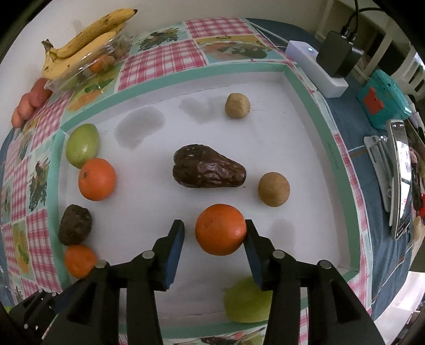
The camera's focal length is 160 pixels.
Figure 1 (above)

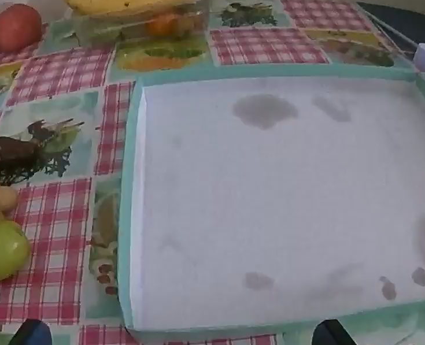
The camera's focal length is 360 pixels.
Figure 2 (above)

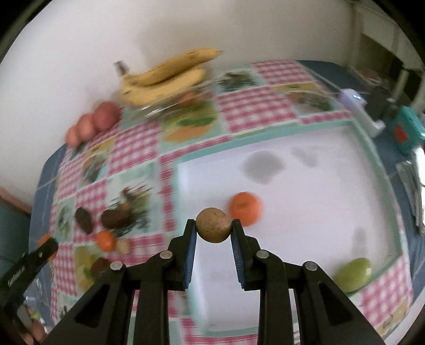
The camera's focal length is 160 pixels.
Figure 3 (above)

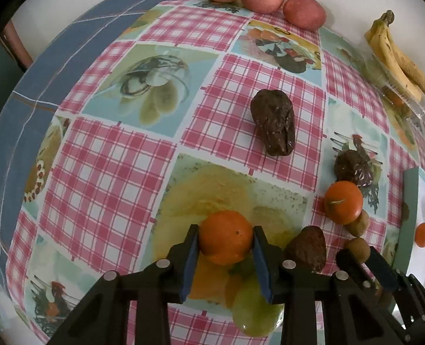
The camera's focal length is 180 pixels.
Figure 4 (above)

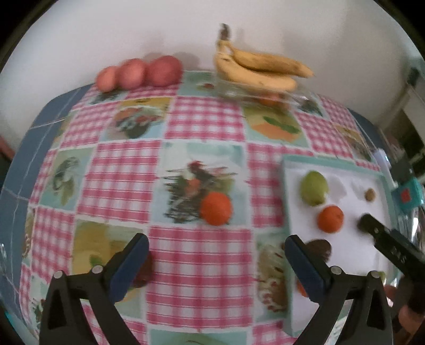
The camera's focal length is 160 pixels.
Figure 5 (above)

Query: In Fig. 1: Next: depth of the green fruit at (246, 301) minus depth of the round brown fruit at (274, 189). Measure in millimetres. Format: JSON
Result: {"result_mm": -26}
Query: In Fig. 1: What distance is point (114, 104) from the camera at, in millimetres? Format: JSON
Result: {"result_mm": 142}
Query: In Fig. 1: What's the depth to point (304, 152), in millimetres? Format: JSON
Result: {"result_mm": 138}
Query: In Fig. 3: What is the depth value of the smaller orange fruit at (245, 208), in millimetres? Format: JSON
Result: {"result_mm": 163}
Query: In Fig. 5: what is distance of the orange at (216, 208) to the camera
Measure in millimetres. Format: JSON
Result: {"result_mm": 162}
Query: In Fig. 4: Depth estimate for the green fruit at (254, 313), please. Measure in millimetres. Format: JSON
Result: {"result_mm": 83}
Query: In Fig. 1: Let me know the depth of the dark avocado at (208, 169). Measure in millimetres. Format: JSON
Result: {"result_mm": 111}
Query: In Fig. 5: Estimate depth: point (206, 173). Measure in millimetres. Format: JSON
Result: {"result_mm": 210}
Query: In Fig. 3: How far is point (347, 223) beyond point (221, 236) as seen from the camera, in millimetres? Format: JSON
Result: {"result_mm": 46}
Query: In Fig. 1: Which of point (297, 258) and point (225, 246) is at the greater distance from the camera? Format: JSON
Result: {"result": "point (297, 258)"}
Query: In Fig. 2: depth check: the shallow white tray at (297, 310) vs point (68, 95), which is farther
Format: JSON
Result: {"result": "point (68, 95)"}
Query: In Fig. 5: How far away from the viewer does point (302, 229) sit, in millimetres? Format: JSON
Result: {"result_mm": 184}
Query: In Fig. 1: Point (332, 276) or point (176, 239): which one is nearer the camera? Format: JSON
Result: {"result": "point (332, 276)"}
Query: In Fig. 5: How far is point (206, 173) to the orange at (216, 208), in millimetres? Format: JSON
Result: {"result_mm": 63}
